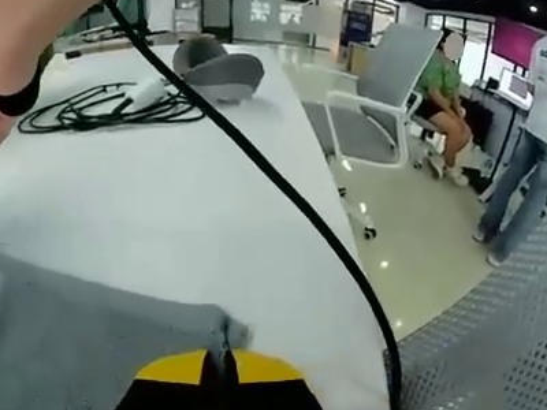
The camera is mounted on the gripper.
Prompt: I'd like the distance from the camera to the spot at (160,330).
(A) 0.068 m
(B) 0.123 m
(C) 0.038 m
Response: (B) 0.123 m

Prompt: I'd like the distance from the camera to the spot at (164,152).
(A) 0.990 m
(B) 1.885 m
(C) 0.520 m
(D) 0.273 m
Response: (D) 0.273 m

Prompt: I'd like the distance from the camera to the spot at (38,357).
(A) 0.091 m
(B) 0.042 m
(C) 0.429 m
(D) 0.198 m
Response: (A) 0.091 m

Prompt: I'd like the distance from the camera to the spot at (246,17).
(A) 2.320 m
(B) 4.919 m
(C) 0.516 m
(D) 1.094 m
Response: (B) 4.919 m

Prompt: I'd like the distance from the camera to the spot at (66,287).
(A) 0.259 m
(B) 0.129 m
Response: (B) 0.129 m

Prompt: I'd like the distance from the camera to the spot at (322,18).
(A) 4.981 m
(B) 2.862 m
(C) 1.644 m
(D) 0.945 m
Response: (A) 4.981 m

